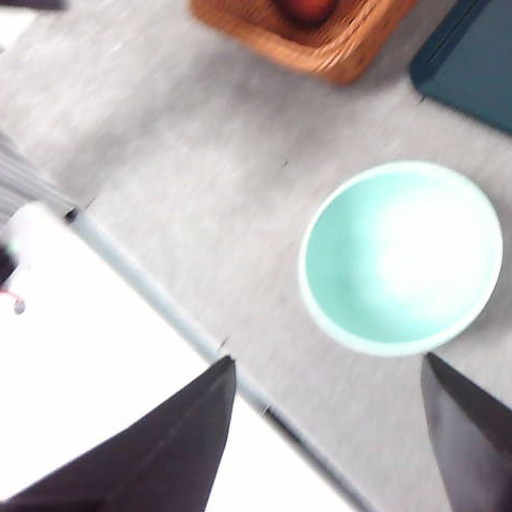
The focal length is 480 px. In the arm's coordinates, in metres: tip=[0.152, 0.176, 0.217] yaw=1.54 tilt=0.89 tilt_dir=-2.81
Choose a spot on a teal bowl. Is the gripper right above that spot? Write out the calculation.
Teal bowl: at (401, 253)
Going straight down, the gripper lands at: (456, 436)
Error right in the image ≈ -0.025 m
Error up in the image ≈ 0.121 m
Image right, in the arm's axes = (cos(yaw), sin(yaw)) = (cos(1.54), sin(1.54)) = (0.031, 1.000)
Image up, in the arm's axes = (-sin(yaw), cos(yaw)) = (-1.000, 0.031)
Move = error right × image right + error up × image up = -0.025 × (0.031, 1.000) + 0.121 × (-1.000, 0.031) = (-0.122, -0.021) m
Goal = tip + move = (0.152, 0.176) + (-0.122, -0.021) = (0.030, 0.155) m
Distance to move = √((-0.122)² + (-0.021)²) = 0.124 m
Lined up (within 0.02 m)? 0.124 ≥ 0.02, so no
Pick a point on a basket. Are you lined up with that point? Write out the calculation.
Basket: at (337, 50)
Going straight down, the gripper lands at: (456, 436)
Error right in the image ≈ -0.046 m
Error up in the image ≈ 0.256 m
Image right, in the arm's axes = (cos(yaw), sin(yaw)) = (cos(1.54), sin(1.54)) = (0.031, 1.000)
Image up, in the arm's axes = (-sin(yaw), cos(yaw)) = (-1.000, 0.031)
Move = error right × image right + error up × image up = -0.046 × (0.031, 1.000) + 0.256 × (-1.000, 0.031) = (-0.257, -0.038) m
Goal = tip + move = (0.152, 0.176) + (-0.257, -0.038) = (-0.105, 0.138) m
Distance to move = √((-0.257)² + (-0.038)²) = 0.260 m
Lined up (within 0.02 m)? 0.260 ≥ 0.02, so no
